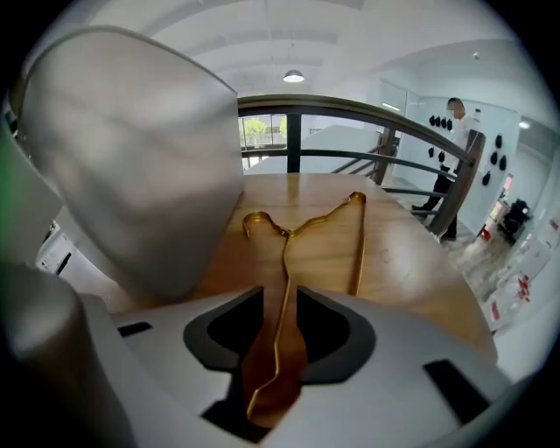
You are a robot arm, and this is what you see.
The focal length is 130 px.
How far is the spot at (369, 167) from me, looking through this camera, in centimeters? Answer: About 194 centimeters.
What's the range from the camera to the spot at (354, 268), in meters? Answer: Roughly 0.15 meters.
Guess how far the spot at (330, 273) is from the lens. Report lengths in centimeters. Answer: 15 centimeters, roughly.
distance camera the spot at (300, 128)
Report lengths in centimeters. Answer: Depth: 48 centimeters.
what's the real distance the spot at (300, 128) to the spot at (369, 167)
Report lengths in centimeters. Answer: Just about 214 centimeters.
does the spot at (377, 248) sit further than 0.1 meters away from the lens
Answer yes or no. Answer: Yes.
